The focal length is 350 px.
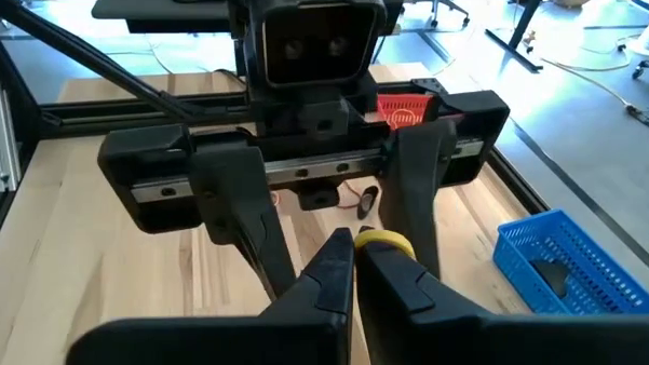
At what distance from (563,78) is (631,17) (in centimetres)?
222.7

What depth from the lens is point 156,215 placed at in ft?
0.555

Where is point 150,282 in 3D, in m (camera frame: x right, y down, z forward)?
(-0.202, 0.116, 0.404)

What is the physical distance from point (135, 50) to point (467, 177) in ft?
8.707

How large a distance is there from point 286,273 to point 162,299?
33.0cm

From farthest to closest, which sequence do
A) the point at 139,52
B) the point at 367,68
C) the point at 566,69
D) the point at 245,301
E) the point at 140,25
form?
1. the point at 566,69
2. the point at 139,52
3. the point at 140,25
4. the point at 245,301
5. the point at 367,68

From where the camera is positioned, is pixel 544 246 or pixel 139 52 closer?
pixel 544 246

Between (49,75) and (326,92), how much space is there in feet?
8.442

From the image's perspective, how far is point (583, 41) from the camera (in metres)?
3.340

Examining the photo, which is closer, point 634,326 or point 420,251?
point 634,326

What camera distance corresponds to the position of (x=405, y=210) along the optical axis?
14.3cm

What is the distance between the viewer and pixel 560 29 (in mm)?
3482

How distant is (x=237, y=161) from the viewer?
135 mm

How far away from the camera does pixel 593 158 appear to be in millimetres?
2065

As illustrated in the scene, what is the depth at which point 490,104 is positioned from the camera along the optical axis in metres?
0.163

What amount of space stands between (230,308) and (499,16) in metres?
3.929

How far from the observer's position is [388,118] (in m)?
0.655

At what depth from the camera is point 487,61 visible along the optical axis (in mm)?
2847

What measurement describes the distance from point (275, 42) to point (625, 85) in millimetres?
3640

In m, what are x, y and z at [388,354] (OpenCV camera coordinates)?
(0.013, 0.034, 0.069)

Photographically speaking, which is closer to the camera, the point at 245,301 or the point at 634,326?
the point at 634,326

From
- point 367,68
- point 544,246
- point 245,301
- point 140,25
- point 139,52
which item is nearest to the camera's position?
point 367,68

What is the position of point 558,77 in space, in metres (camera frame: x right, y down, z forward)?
(1.867, -0.839, 2.769)
